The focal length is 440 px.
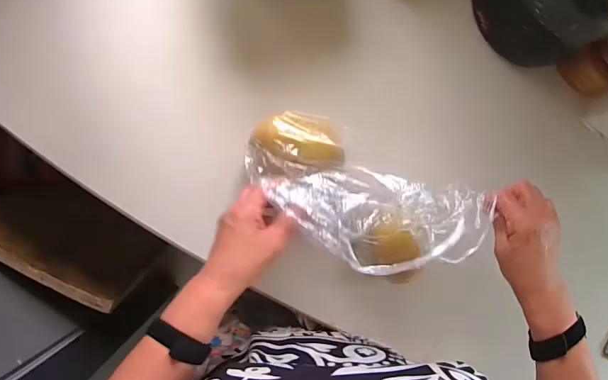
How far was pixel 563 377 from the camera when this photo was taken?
0.366 m

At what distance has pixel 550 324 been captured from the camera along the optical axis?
0.382m

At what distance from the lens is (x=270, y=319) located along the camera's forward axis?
2.397 ft

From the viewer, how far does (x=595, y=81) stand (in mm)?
509

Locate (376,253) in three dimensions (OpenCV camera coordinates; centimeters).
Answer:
(8.5, 7.6, 50.5)

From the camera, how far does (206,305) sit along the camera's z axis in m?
0.401

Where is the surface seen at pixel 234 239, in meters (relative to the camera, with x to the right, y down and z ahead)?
(-0.066, 0.049, 0.418)

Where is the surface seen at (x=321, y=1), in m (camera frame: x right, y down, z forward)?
(0.026, -0.251, 0.547)

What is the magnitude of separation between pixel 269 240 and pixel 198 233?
0.158m

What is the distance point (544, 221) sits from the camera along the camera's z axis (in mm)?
415

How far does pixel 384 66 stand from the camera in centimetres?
55.6

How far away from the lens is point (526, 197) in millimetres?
438

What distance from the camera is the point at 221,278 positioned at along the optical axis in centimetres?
41.1
